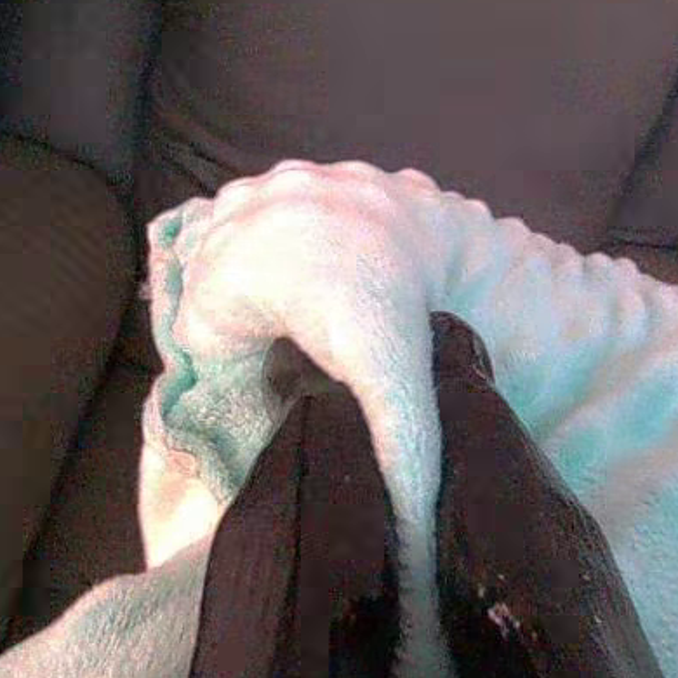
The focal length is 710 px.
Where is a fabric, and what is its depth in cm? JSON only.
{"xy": [489, 40], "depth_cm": 59.7}
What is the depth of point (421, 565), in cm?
6.6
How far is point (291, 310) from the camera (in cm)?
8.9
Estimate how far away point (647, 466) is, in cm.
10.5
